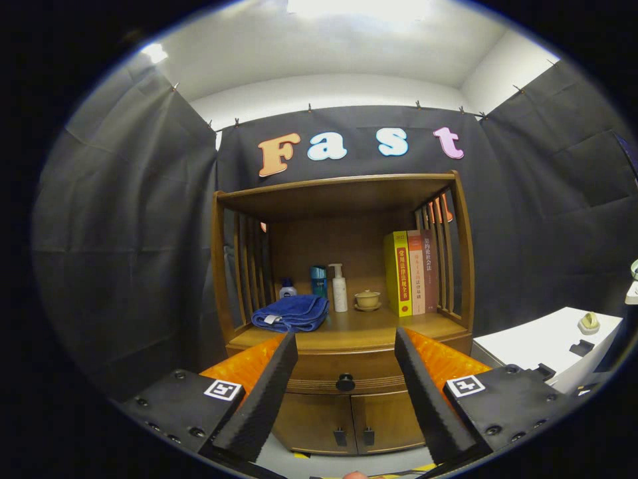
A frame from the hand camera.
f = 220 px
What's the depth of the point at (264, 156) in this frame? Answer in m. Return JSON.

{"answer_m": 1.431}

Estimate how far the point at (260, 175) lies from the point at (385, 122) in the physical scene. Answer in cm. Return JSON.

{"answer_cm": 100.4}

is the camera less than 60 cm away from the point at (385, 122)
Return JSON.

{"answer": false}

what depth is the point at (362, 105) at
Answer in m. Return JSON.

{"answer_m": 1.407}

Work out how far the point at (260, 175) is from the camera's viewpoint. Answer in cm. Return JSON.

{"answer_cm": 140.9}

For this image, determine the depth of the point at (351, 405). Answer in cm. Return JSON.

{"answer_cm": 35.9}

